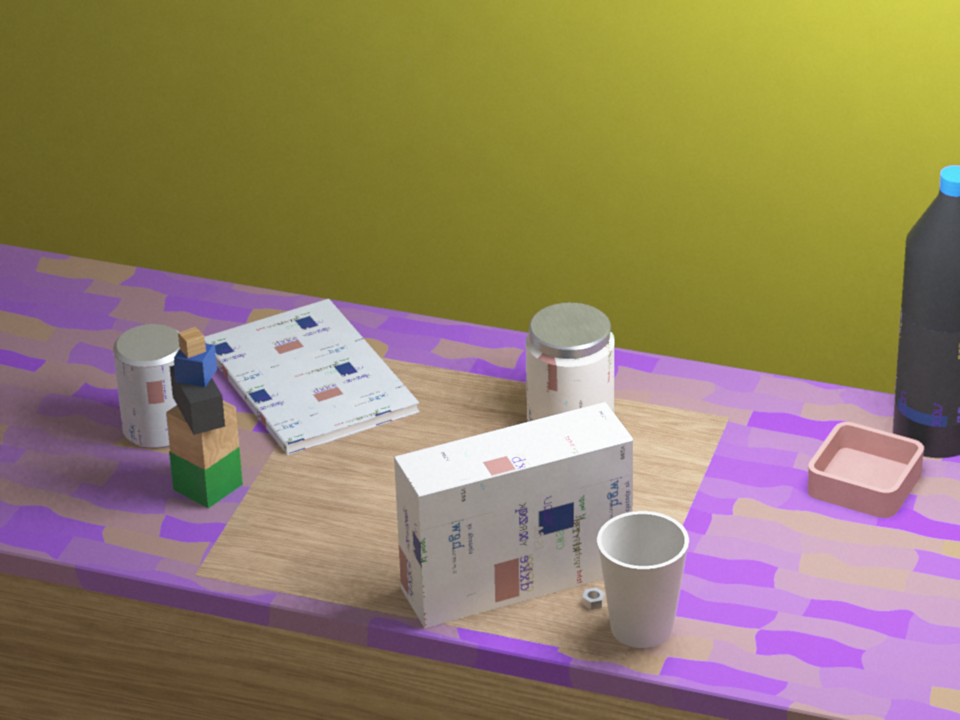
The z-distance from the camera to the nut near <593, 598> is 2.8m.
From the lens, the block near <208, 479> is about 2.9m away.
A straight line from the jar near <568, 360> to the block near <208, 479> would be 0.4m long.
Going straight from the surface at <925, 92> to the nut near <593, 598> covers 0.7m.
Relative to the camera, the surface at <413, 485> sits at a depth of 2.7m.
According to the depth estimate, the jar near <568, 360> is 3.0m from the camera.
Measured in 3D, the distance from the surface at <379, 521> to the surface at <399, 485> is 0.2m.
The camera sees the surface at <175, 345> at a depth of 3.0m.
